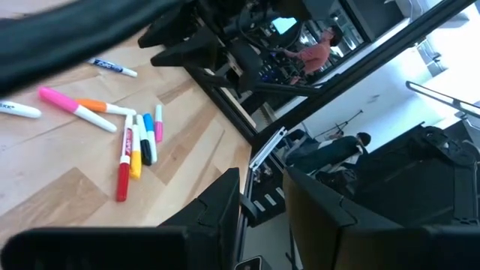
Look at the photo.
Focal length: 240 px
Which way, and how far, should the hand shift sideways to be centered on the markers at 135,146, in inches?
It comes to 5.8 in left.
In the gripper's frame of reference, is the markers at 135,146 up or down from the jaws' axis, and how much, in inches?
Shift 2.5 in down.
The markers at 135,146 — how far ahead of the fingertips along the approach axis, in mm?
Approx. 193 mm.
